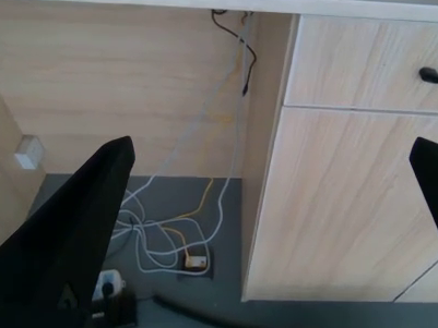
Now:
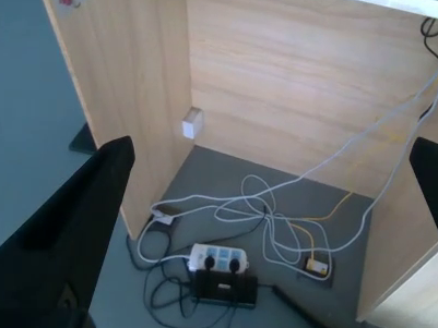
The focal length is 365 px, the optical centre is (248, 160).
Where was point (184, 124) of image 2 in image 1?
[17, 157]
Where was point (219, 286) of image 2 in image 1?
[92, 317]
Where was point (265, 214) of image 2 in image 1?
[134, 224]
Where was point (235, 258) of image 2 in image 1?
[107, 282]
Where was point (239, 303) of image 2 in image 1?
[118, 327]
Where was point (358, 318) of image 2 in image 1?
[242, 299]
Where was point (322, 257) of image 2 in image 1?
[198, 251]
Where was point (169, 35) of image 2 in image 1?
out of view
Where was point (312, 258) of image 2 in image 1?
[188, 255]
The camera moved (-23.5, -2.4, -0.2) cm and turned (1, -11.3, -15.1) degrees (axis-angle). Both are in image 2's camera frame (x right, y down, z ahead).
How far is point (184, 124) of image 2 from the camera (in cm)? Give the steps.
Match in image 1: (17, 157)
Lens distortion: small
With the camera's turn undone = (17, 157) rotated by (-1, 11.3, 15.1) degrees = (114, 118)
Parallax in x = 114 - 184 = -70 px
Pixels from centre = 114 - 248 = -134 px
Depth = (focal length · move right - pixels from centre · move ahead) / parallax = (365 · (-23.5) - (-134) · (-0.2)) / (-70) = (-8577.5 - 26.8) / (-70) = -8604.3 / (-70) = 122.9 cm
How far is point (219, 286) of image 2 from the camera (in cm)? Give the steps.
Match in image 1: (92, 317)
Lens distortion: small
With the camera's turn undone = (92, 317) rotated by (-1, 11.3, 15.1) degrees = (137, 279)
Parallax in x = 137 - 219 = -82 px
Pixels from centre = 137 - 248 = -111 px
Depth = (focal length · move right - pixels from centre · move ahead) / parallax = (365 · (-23.5) - (-111) · (-0.2)) / (-82) = (-8577.5 - 22.2) / (-82) = -8599.7 / (-82) = 104.9 cm
